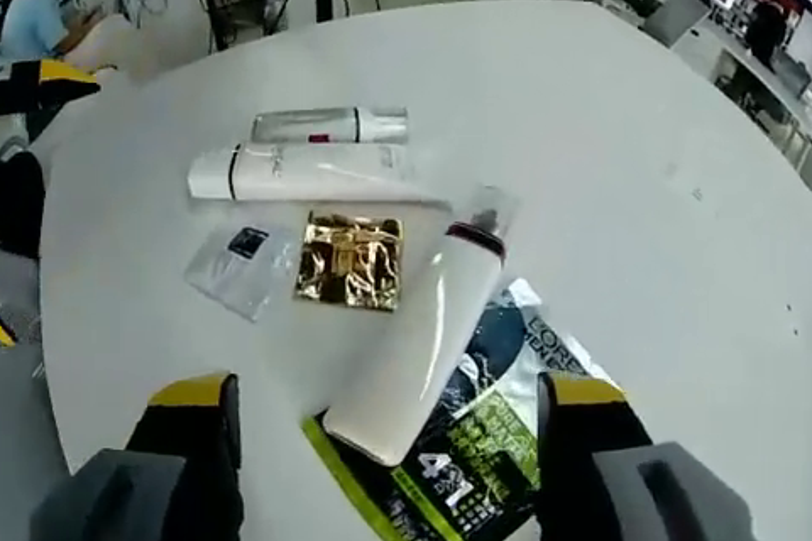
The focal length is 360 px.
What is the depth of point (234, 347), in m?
0.183
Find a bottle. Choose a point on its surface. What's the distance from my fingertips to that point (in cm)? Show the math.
Where the fingertips would meet: pixel (418, 364), depth ≈ 12.8 cm
Bottle: pixel (411, 345), depth ≈ 15.6 cm
Ahead = object depth - fingertip depth = 15.6 - 12.8 = 2.8 cm
Right of the fingertips ≈ -0.1 cm
Down from the fingertips ≈ 0.2 cm
Straight-line distance = √(ahead² + right² + down²) = √(2.8² + (-0.1)² + 0.2²) = 2.8 cm
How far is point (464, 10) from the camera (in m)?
0.518
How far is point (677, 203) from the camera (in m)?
0.281
